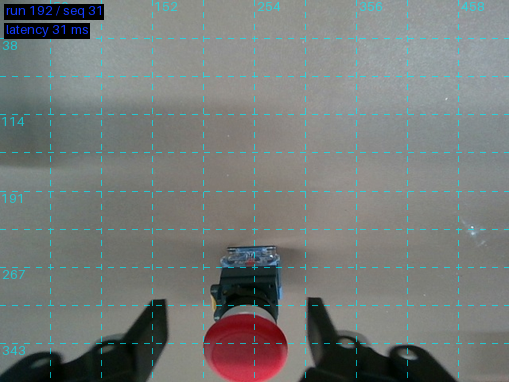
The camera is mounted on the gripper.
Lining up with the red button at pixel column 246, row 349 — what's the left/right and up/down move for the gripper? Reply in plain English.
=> Shift 0.5 centimeters to the right and 0.6 centimeters down.
